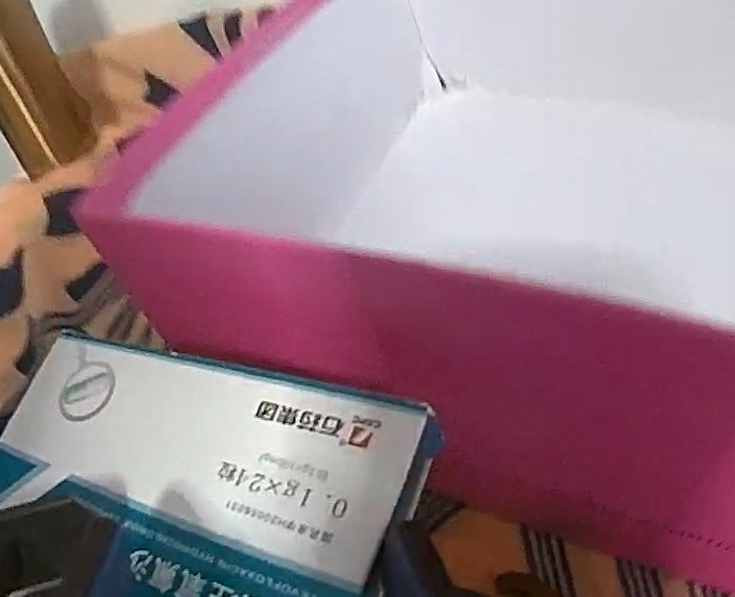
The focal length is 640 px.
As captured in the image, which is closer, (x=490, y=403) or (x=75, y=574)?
(x=75, y=574)

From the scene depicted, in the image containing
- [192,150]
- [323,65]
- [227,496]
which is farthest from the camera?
[323,65]

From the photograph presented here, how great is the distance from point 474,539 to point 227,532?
0.301 feet

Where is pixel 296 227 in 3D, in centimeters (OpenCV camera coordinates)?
(-3.0, -3.1, 27.5)

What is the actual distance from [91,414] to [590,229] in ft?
0.678

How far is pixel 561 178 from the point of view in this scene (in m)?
0.287

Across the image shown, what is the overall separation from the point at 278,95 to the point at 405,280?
155 mm

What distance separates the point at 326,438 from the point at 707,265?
0.183m

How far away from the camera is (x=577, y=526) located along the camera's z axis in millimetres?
166

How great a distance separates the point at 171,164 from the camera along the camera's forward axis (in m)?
0.206

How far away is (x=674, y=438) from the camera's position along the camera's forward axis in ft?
0.383

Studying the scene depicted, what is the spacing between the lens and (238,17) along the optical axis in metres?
0.416

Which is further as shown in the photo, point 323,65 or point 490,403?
point 323,65

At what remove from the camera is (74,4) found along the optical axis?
0.513 metres

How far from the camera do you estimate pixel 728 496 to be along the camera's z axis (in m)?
0.121

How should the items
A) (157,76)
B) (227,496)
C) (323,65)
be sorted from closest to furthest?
(227,496), (323,65), (157,76)

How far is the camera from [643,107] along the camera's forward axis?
310 millimetres

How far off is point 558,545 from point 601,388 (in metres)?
0.082

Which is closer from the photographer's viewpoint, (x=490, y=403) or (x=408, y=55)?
(x=490, y=403)

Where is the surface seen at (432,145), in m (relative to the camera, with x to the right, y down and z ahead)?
(0.035, -0.080, 0.328)

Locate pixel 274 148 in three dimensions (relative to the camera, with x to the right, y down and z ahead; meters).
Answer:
(-0.036, -0.061, 0.254)

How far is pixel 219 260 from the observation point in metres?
0.153
